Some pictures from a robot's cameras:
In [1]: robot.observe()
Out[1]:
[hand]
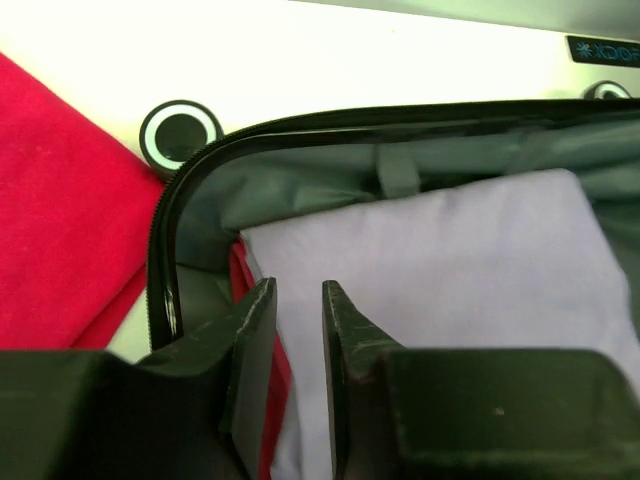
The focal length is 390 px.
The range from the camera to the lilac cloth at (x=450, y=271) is 247mm.
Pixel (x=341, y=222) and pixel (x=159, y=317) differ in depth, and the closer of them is pixel (x=159, y=317).
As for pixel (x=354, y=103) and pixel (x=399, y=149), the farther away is pixel (x=354, y=103).
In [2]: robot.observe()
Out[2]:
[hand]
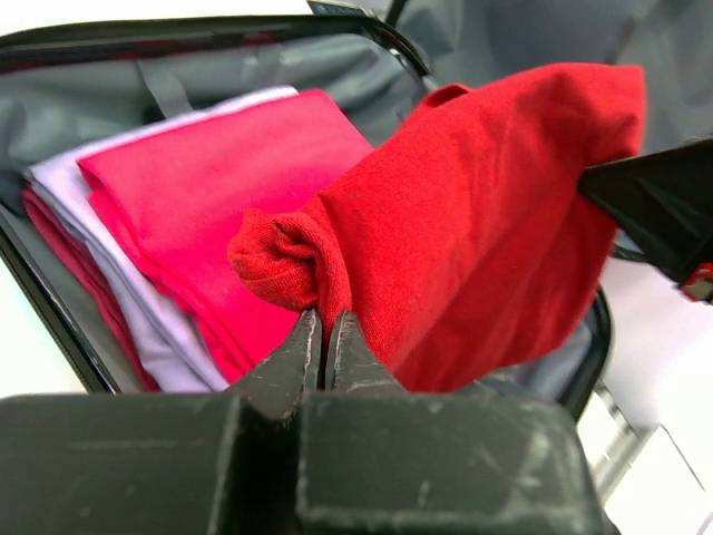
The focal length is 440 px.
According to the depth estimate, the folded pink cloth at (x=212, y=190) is 292mm from the camera.
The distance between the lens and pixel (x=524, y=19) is 454mm.
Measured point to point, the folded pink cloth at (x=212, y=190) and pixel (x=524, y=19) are 382mm apart.
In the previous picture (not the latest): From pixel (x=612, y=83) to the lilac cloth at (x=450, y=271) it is 327mm.
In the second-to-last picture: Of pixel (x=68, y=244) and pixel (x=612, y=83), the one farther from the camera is pixel (x=612, y=83).
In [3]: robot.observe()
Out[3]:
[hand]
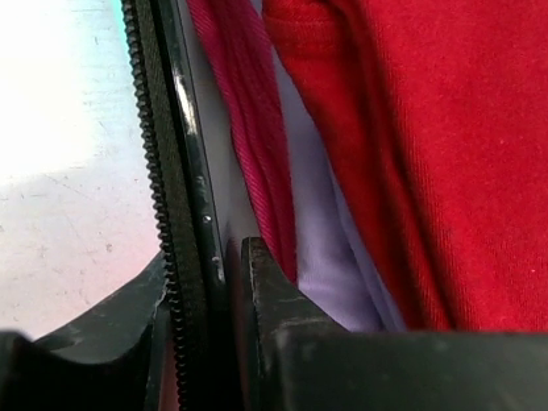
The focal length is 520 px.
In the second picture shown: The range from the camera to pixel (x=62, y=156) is 268mm.
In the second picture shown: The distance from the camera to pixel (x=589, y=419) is 520mm.
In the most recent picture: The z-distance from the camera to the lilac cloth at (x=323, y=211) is 155mm.
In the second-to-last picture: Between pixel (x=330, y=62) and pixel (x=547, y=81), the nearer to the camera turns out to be pixel (x=547, y=81).
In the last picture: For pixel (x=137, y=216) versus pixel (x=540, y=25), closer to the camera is pixel (x=540, y=25).
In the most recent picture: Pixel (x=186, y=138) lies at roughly 95mm from the camera.
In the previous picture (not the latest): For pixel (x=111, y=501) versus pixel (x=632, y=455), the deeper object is pixel (x=632, y=455).
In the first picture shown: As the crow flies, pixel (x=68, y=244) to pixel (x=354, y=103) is 249mm.
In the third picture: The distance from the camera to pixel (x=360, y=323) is 158mm.
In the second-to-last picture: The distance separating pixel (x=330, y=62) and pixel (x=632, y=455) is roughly 588mm.
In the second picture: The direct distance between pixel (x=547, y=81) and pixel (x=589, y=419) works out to 455mm.
